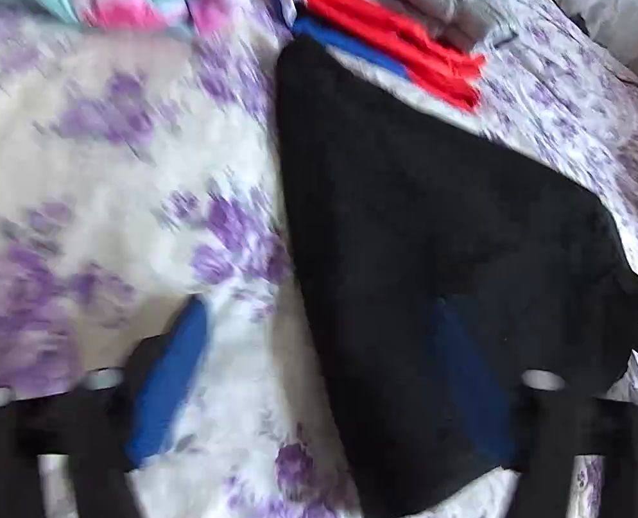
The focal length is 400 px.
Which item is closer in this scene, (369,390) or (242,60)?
(369,390)

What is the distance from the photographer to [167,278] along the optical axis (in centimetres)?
11.2

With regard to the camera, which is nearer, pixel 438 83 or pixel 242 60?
pixel 242 60

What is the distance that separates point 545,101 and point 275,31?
42.3 cm

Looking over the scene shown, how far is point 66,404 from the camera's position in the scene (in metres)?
0.067

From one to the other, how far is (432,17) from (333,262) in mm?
262

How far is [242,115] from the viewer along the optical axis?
0.163m

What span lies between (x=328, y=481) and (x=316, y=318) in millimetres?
55

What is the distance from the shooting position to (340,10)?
0.236 meters

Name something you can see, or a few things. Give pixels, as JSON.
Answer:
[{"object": "black fabric pants", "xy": [427, 243]}]

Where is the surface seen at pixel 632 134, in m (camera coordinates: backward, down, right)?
(-0.583, -0.224, 0.639)

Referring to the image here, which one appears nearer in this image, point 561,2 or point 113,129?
point 113,129

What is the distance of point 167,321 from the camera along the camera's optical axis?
0.107 meters

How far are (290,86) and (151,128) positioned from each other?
0.083 m

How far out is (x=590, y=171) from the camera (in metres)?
0.439

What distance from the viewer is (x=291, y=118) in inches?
6.98

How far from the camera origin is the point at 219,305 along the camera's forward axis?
117 mm

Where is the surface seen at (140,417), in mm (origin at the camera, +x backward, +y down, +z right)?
(-71, 34, -36)
